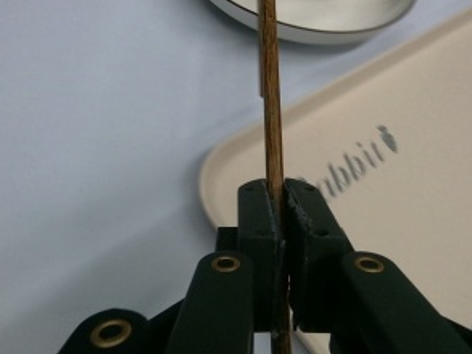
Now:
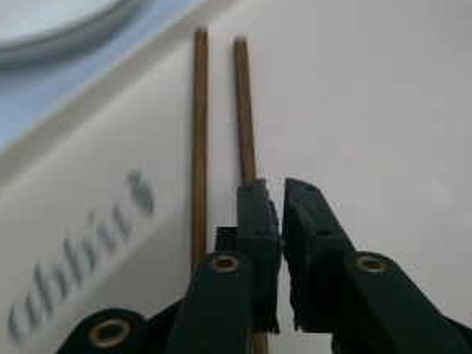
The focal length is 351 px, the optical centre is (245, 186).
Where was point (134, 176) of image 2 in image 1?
[381, 127]
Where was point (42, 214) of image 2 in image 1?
[325, 138]
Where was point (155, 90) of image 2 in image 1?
[387, 83]
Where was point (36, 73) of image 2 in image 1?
[312, 57]
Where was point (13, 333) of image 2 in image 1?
hidden
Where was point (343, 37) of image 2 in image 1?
out of view
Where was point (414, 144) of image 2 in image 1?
out of view
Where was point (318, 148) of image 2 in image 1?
out of view
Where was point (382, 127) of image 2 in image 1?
out of view
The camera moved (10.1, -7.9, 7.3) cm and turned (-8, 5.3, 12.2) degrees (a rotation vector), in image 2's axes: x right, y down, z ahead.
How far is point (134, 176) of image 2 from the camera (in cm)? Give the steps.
Same point in image 1: (381, 127)
Lens distortion: small
With the camera's turn undone = (381, 127) rotated by (8, -5.3, -12.2) degrees = (329, 53)
Parallax in x = 329 - 134 = 195 px
Pixels from centre = 329 - 245 = 84 px
Depth = (focal length * move right - pixels from centre * move ahead) / parallax = (351 * 10.1 - 84 * 7.3) / 195 = (3545.1 - 613.2) / 195 = 2931.9 / 195 = 15.0 cm
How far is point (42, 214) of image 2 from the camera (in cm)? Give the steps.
Same point in image 1: (325, 138)
Lens distortion: small
With the camera's turn undone = (325, 138) rotated by (8, -5.3, -12.2) degrees = (276, 75)
Parallax in x = 276 - 42 = 234 px
Pixels from centre = 276 - 245 = 31 px
Depth = (focal length * move right - pixels from centre * move ahead) / parallax = (351 * 10.1 - 31 * 7.3) / 234 = (3545.1 - 226.3) / 234 = 3318.8 / 234 = 14.2 cm
